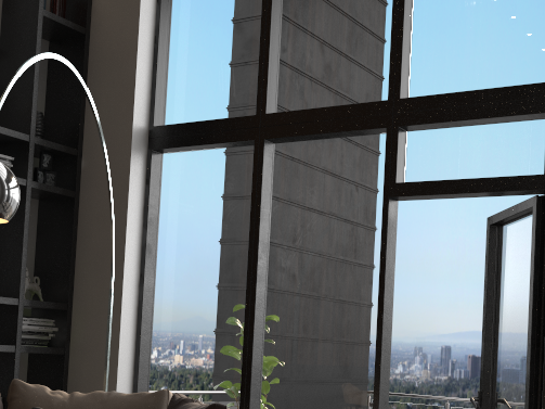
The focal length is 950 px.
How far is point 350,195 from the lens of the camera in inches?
218

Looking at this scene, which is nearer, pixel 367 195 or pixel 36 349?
pixel 367 195

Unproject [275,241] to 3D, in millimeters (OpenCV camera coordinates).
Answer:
(17, 225, 5738)

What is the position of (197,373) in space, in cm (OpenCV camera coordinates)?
(-47, 106, 587)

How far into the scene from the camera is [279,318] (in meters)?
5.64

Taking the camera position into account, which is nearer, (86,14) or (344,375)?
(344,375)

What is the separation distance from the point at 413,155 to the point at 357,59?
0.70 m

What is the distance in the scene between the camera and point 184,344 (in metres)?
5.96

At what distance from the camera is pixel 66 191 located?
615cm

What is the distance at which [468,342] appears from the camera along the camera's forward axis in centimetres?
2283

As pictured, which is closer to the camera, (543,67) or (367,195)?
(543,67)

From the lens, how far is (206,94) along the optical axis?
6.18 meters

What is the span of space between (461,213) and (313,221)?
18.3 m

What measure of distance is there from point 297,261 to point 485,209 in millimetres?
18239

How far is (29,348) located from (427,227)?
736 inches

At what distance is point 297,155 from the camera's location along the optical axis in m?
5.76

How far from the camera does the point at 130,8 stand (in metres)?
6.27

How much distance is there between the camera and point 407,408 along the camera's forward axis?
9970 mm

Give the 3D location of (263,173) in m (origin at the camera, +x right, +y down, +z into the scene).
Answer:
(-0.06, -0.18, 5.75)

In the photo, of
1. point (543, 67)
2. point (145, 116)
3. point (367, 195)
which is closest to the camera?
point (543, 67)

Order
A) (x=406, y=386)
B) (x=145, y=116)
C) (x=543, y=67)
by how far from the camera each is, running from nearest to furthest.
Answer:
(x=543, y=67), (x=145, y=116), (x=406, y=386)

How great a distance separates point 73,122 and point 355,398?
2642mm

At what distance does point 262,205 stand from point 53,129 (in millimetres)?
1662
